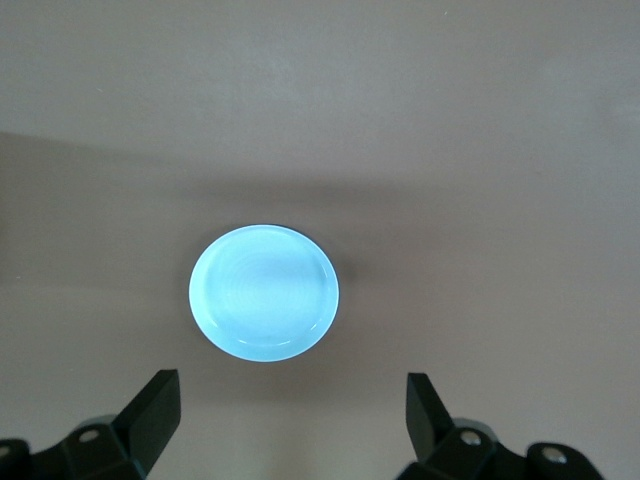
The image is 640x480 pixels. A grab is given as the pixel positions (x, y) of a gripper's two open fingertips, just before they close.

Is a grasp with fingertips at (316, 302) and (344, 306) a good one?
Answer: Yes

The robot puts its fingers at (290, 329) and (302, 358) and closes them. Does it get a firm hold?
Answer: Yes

